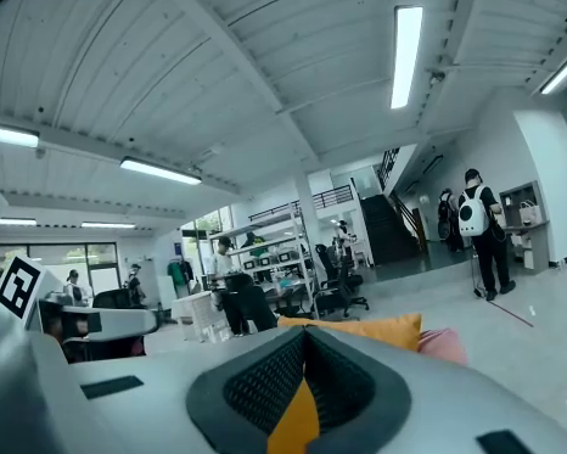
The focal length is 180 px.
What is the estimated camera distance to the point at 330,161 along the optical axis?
324.0 cm

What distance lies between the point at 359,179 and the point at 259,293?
5377 mm

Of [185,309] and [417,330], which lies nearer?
[417,330]

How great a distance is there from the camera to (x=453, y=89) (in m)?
1.559

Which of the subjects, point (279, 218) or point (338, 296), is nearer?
point (338, 296)

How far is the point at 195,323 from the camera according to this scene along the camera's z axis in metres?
2.676

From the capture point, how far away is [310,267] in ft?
11.264

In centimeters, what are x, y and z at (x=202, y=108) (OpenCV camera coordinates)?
(-93.2, -131.5, 181.6)

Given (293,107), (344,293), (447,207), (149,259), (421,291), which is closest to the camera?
(293,107)

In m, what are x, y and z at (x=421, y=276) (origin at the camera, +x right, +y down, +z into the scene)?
(2.336, 0.854, 2.549)

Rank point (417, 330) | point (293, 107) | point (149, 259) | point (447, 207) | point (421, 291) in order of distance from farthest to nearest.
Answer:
point (149, 259) → point (447, 207) → point (421, 291) → point (293, 107) → point (417, 330)

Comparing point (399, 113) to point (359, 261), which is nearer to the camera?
point (399, 113)

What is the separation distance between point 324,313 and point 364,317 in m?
0.707

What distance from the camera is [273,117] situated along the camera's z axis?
210.0 centimetres

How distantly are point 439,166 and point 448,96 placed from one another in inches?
102.96

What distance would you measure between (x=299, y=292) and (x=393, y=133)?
319.8cm

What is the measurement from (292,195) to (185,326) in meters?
4.137

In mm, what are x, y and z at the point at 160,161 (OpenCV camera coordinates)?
(-1864, -978, 2462)

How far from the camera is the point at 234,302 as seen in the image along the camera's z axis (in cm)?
173.1

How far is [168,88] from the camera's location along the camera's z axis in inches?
55.91

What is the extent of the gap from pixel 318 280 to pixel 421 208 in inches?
162.78

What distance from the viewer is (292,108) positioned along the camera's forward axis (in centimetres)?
179.6

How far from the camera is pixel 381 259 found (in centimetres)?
477.4
